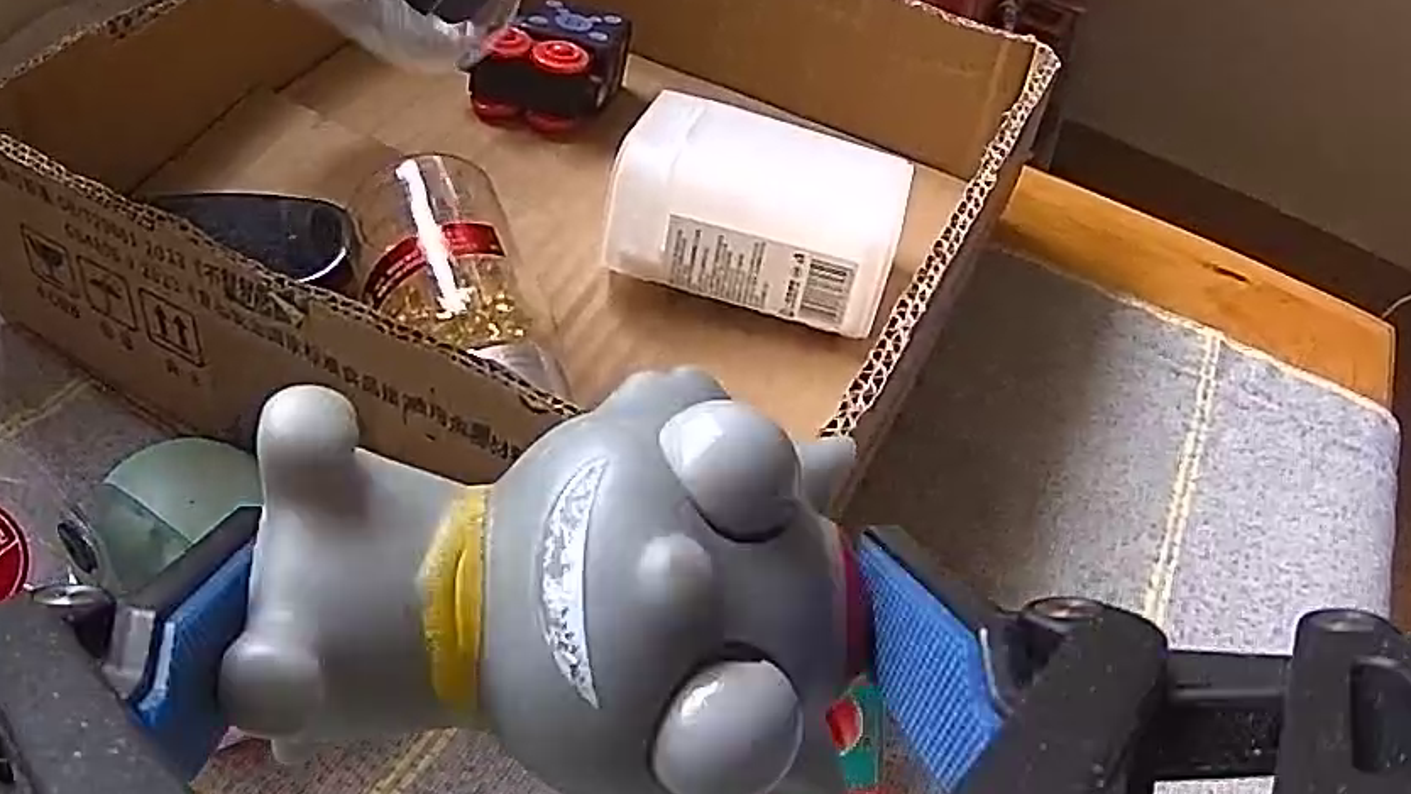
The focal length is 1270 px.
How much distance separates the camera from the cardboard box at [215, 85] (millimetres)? 424
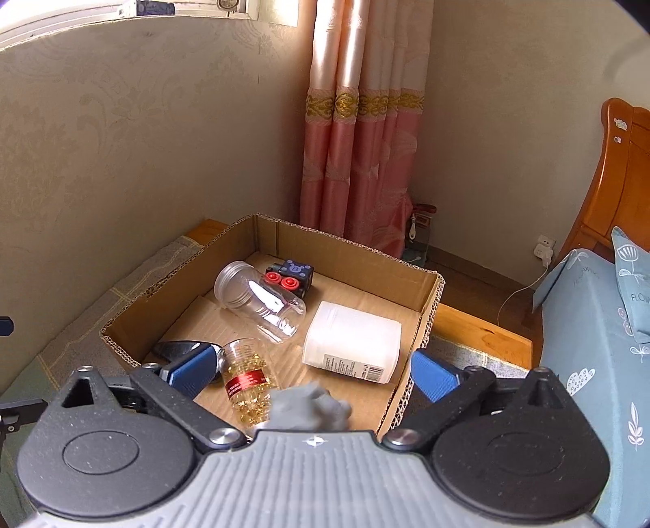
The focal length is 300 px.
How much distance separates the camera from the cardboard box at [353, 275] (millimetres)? 374
